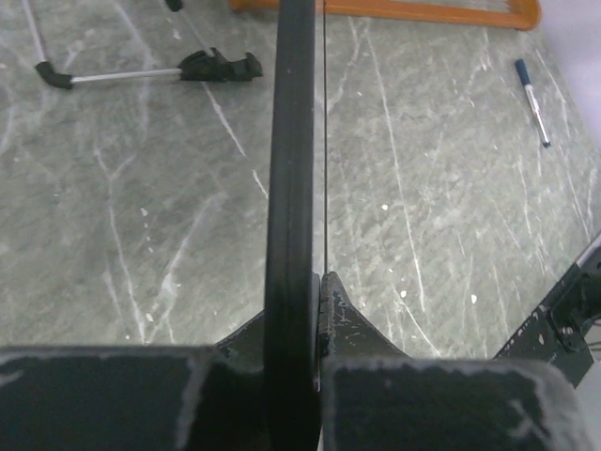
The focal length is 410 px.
i need the depth for the surface at x=338, y=412
(Unit: millimetres) Leave out the unit.
32

Range to the surface at x=172, y=127, in millimetres? Leave out the unit.
355

Quick one: depth of the surface at x=150, y=32, in millimetres? Leave out the unit.
363

